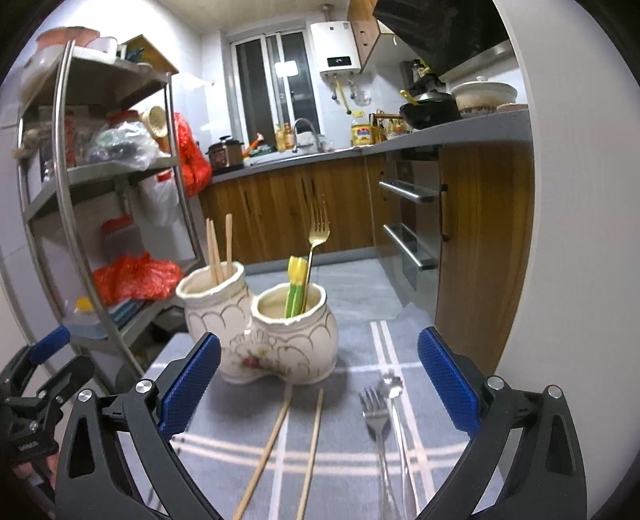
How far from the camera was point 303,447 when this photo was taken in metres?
0.184

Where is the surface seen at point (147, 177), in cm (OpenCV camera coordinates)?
(-74.4, -37.2, 82.0)

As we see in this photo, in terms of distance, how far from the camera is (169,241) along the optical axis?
1.210m

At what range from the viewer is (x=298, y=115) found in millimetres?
1968

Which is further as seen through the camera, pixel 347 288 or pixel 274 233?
pixel 274 233

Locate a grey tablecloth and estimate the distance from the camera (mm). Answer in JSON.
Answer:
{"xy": [352, 440], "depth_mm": 185}

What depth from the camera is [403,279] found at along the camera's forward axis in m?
1.100

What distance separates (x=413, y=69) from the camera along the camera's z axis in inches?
49.75

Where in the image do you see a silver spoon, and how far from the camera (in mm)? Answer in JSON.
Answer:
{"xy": [394, 394], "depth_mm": 225}

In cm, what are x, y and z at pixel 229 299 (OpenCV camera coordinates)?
(-9.1, 3.5, 23.5)

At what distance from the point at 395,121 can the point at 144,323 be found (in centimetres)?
190.8

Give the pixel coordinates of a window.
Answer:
[276,84]

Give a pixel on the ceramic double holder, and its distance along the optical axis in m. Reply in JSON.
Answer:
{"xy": [280, 332], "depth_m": 0.227}

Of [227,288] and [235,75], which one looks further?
[235,75]

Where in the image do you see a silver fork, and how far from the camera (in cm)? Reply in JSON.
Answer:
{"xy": [374, 412], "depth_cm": 20.7}

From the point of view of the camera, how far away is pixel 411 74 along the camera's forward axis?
4.534 feet

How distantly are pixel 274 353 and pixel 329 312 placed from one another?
73 mm

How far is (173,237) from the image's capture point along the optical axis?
1.249 m

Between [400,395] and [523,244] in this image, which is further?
[523,244]

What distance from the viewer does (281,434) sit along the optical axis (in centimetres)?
20.1

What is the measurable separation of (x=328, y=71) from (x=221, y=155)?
112.2cm

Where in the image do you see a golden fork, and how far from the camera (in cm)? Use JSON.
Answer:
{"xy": [319, 234], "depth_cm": 29.1}

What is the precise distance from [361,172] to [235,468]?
1630 mm
